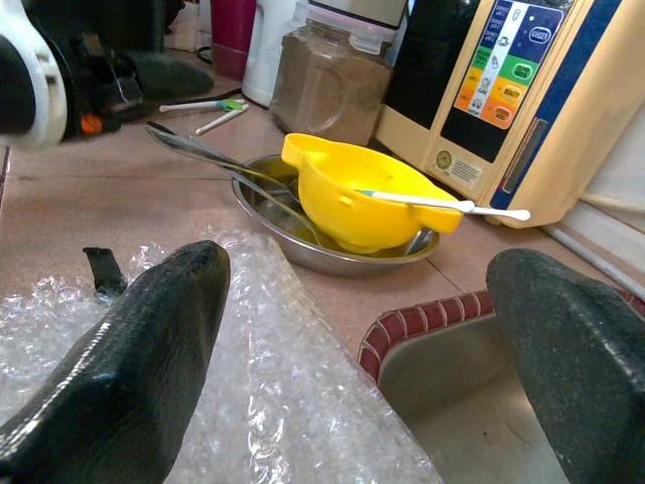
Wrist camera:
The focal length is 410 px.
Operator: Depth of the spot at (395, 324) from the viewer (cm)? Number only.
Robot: 25.4
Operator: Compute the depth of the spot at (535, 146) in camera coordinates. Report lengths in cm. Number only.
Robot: 34.8
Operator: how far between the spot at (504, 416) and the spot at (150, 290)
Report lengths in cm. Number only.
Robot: 42.4
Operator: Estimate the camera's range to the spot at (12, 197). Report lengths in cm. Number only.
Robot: 26.0
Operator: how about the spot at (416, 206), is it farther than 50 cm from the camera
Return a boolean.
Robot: false
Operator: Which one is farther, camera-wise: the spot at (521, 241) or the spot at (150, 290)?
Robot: spot at (521, 241)
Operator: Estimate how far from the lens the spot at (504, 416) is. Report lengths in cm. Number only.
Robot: 39.7
